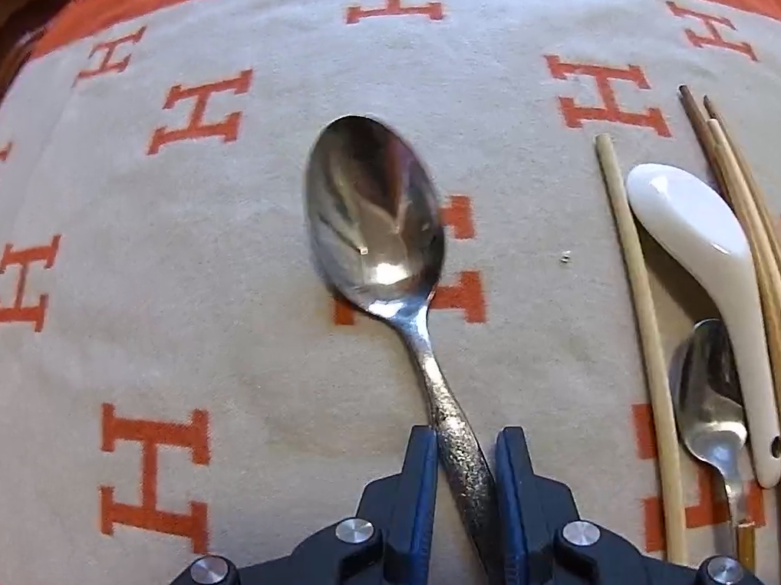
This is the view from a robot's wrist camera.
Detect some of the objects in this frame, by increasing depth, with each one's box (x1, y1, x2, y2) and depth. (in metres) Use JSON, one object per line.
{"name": "wooden chopstick", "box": [595, 133, 688, 565], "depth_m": 0.126}
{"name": "small metal spoon", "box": [674, 319, 755, 572], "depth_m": 0.130}

